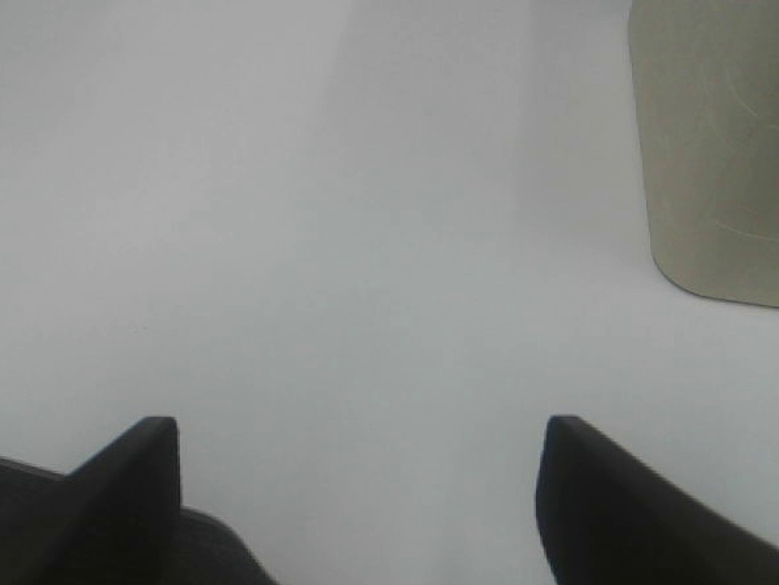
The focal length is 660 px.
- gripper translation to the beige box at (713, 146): Right: 190 mm, then up: 20 mm, then forward: 244 mm.
